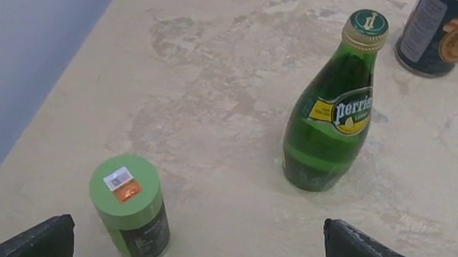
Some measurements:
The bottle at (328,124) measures 5.2 centimeters across.
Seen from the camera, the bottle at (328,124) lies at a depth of 33.2 centimeters.
